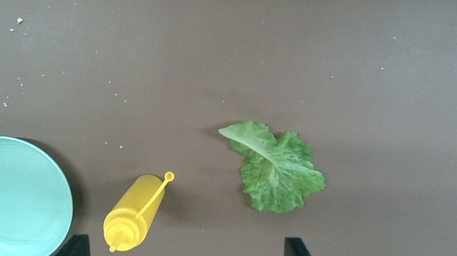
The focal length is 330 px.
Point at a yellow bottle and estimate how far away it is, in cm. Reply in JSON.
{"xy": [127, 224], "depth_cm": 34.5}
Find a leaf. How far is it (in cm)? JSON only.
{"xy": [279, 176], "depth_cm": 47.2}
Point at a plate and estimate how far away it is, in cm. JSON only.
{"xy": [5, 200], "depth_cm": 49.3}
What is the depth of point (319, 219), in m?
0.501
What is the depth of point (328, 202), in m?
0.498
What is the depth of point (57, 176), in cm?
48.1
